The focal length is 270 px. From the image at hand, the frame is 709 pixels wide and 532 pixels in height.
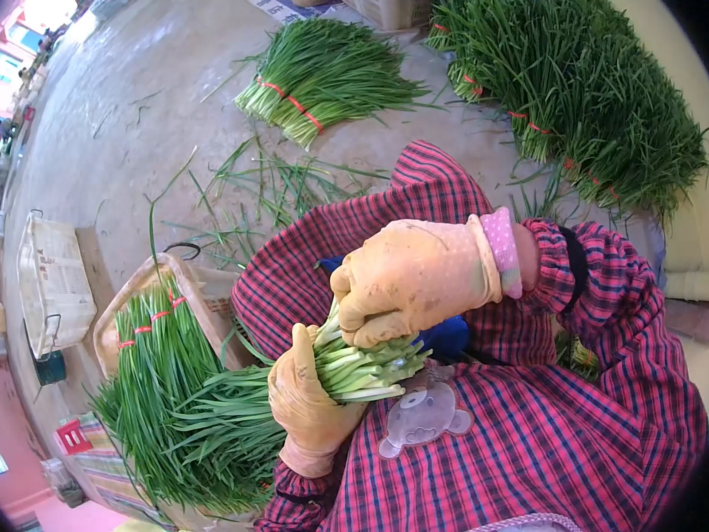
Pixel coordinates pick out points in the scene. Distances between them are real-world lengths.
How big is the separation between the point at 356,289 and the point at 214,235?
783 millimetres

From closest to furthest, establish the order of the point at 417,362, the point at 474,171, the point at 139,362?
the point at 417,362, the point at 139,362, the point at 474,171

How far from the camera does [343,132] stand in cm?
78.1

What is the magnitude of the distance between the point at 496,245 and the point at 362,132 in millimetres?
735

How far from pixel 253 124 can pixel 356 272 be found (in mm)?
869

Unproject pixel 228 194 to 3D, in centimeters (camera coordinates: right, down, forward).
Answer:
(-41.6, -23.7, 81.4)

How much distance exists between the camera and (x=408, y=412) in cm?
22.3

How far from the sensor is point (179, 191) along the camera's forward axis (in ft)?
2.769

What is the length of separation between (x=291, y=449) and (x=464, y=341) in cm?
24.2

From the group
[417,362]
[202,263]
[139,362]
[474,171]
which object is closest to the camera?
[417,362]

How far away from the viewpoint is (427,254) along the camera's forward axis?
173 mm

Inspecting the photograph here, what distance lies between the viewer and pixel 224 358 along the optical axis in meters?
0.430

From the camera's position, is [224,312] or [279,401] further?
[224,312]

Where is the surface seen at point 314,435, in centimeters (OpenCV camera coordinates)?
(-3.7, 17.1, 23.5)

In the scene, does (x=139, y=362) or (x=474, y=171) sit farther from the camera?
(x=474, y=171)

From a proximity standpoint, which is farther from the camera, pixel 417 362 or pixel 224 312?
pixel 224 312

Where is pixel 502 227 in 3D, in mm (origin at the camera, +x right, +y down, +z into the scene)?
(99, -25, 162)

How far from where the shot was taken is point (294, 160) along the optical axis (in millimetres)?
792

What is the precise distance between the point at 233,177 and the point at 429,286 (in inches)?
33.20

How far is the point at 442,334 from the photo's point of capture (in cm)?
30.9

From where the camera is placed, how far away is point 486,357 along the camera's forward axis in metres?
0.310

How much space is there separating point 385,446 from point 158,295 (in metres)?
0.541

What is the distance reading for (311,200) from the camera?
2.539 ft
